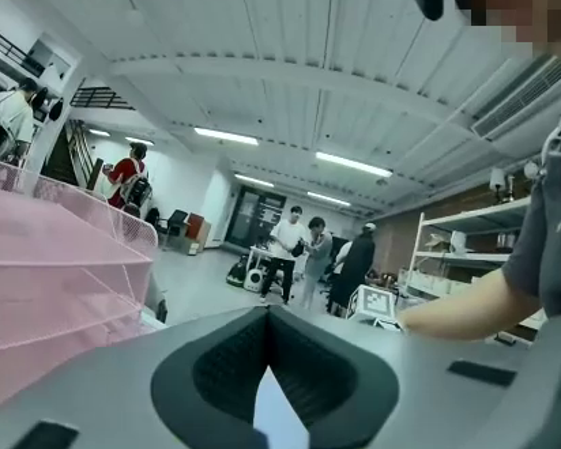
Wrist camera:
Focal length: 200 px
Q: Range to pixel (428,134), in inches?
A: The depth is 83.0 in.
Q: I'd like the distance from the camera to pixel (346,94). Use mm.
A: The depth is 1775 mm.
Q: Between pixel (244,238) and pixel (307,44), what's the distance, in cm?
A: I get 387.0 cm.
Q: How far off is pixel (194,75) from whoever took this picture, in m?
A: Pixel (194,75) sits about 2.140 m away.
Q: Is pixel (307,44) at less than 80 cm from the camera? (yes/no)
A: no
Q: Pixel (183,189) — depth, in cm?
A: That's 424.6 cm.
